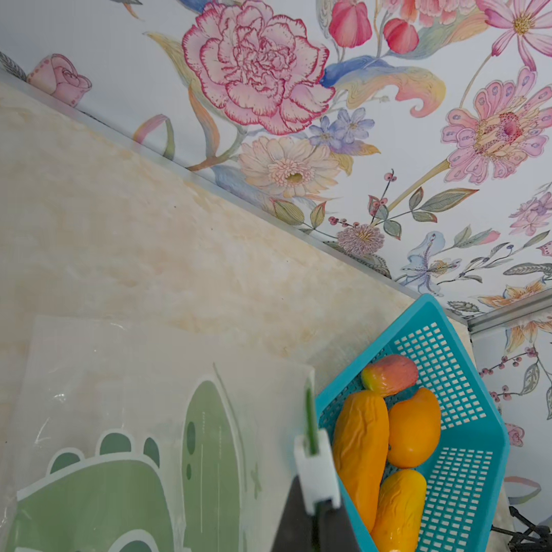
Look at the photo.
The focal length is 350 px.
Q: lateral offset of the mango located at x=389, y=375 from the end effector's fingertips. In cm, please. Positive means right.
+10.9
How much approach distance remains between the fingertips and the mango located at x=389, y=375? In cm, please.
34.0
